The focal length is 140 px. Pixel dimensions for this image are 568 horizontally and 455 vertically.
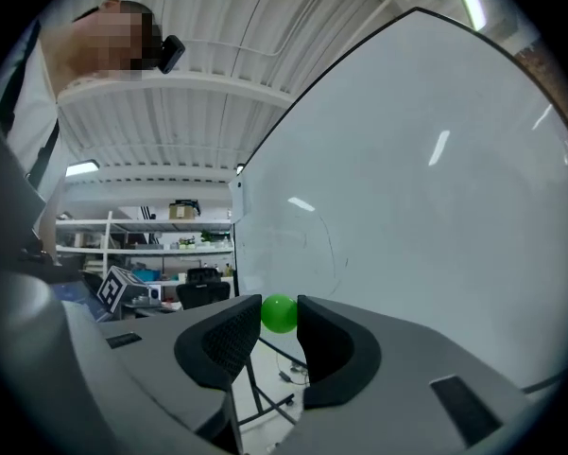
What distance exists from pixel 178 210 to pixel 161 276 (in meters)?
1.135

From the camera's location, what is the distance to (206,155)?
6.925ft

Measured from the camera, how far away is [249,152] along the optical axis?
2.268 meters

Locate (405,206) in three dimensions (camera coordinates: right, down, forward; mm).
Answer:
(221, -36, 212)

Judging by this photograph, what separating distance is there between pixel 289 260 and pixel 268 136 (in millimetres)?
572

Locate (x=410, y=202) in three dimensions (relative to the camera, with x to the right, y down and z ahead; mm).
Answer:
(227, -43, 205)

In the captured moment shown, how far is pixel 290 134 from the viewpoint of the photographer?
1.580 ft

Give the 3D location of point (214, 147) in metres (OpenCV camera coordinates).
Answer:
(-1.125, -1.292, 1.970)

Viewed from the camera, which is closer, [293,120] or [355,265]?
[355,265]

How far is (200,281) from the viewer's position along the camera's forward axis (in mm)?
1244

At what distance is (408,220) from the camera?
0.208 meters

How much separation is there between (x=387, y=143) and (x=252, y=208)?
583mm

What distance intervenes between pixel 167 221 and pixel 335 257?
244.2cm

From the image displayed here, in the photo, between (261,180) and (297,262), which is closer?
(297,262)

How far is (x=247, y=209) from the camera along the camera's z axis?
2.396ft

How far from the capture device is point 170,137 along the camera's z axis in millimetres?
1544

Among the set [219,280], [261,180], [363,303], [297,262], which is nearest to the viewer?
[363,303]

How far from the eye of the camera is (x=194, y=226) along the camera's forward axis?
2189 mm

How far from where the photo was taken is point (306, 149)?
1.358 ft

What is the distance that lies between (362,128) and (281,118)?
0.420 metres

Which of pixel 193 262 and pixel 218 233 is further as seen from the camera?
pixel 193 262

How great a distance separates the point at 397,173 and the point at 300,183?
0.270 m

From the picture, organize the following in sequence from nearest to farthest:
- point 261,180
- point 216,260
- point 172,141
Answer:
point 261,180
point 172,141
point 216,260
